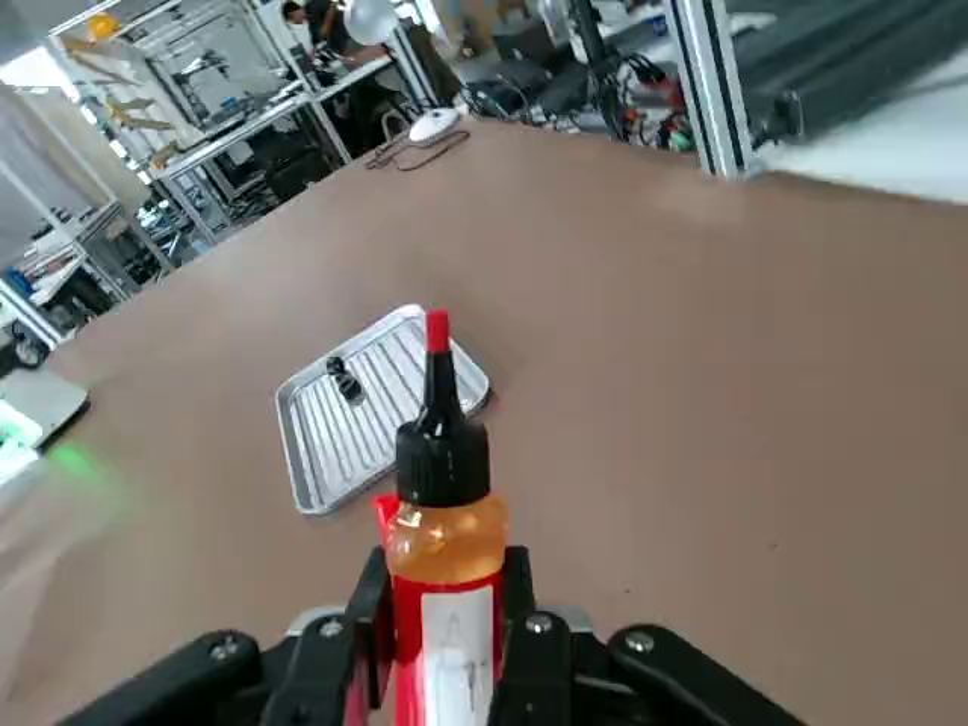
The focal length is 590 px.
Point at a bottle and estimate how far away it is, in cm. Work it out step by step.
Location: (445, 540)
Endpoints: (390, 518), (505, 518)
Size in pixels = 505 - 390 = 115 px
Physical size ~ 2.5 cm
Depth = focal length * physical size / size in pixels = 590 * 2.5 / 115 = 12.8 cm
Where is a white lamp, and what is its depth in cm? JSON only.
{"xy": [371, 21], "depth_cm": 124.3}
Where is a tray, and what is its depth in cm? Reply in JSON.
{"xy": [338, 442], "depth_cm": 56.1}
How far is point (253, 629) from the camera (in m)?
0.429
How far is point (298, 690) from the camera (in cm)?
8.6
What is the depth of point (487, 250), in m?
0.765
